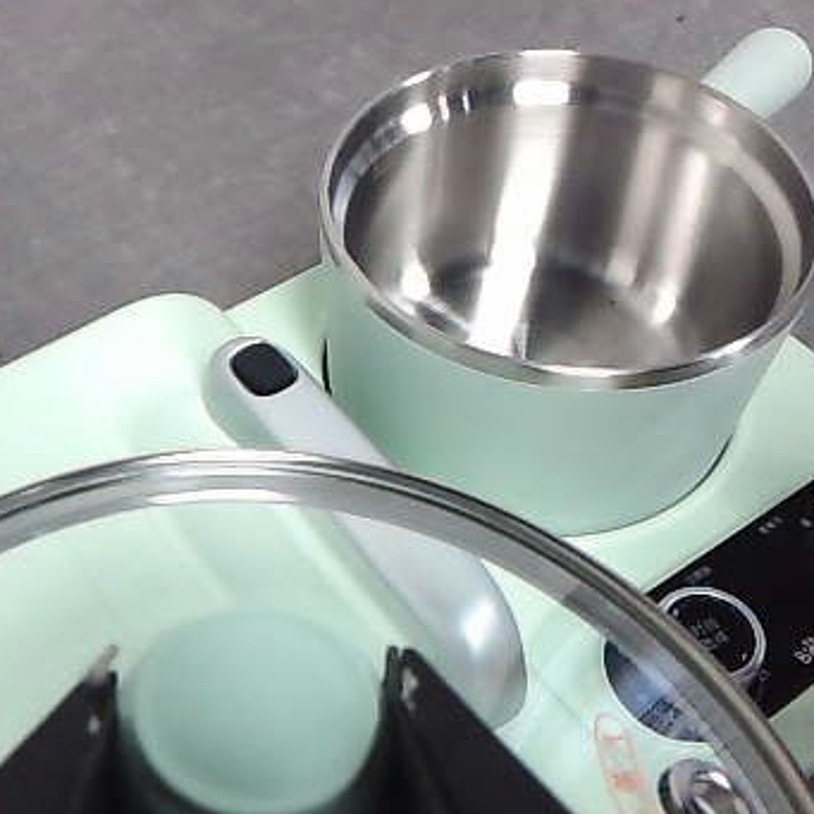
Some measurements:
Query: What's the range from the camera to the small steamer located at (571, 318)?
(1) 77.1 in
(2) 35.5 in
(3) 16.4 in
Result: 3
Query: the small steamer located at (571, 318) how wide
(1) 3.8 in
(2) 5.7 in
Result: 2
